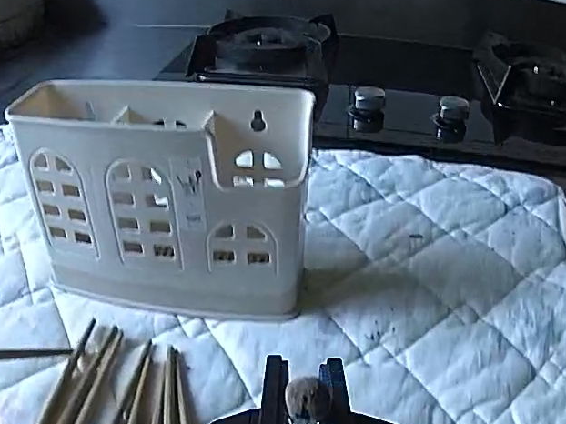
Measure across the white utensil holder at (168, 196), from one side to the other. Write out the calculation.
True size ~ 15.5 cm
Opposite edges: (145, 307), (162, 82)
Size in pixels = sqrt((162 - 145)**2 + (307 - 82)**2) = 226 px
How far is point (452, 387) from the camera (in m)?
0.331
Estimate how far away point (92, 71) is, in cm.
83.6
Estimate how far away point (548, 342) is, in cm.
35.8
